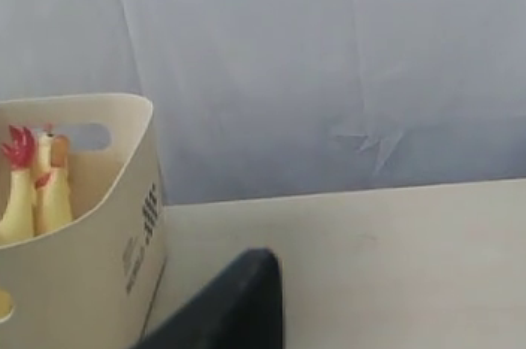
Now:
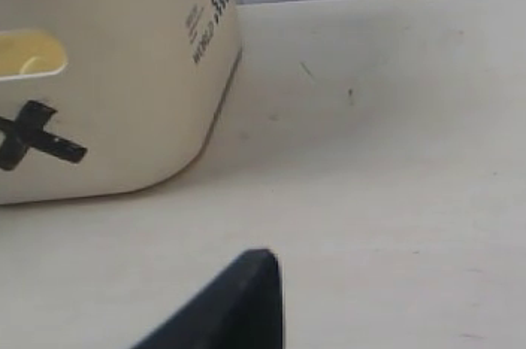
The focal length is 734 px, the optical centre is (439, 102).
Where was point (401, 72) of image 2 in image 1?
[318, 282]
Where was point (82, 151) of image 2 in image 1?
out of view
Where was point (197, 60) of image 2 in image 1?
[130, 290]
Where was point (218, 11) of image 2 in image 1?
[149, 232]
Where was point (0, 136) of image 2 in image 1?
out of view
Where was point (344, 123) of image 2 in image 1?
hidden
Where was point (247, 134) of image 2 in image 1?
out of view
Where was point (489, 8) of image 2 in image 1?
[398, 211]
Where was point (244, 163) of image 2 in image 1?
out of view
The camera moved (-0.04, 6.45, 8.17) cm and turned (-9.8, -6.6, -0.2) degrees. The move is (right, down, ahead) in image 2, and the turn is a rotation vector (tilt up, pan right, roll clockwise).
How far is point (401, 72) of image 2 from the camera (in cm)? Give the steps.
In image 1: (318, 282)
Lens distortion: small
Without the rotation = (318, 282) rotated by (9.8, 6.6, 0.2) degrees = (405, 151)
Parallax in y = 151 - 72 = 79 px
Pixels from centre = 151 - 102 = 49 px
Depth = (focal length * move down - pixels from centre * move ahead) / parallax = (734 * 6.45 - 49 * 8.17) / 79 = (4734.3 - 400.33) / 79 = 4333.97 / 79 = 54.9 cm
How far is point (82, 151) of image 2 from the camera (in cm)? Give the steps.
In image 1: out of view, so can't triangulate
Depth: about 42.2 cm
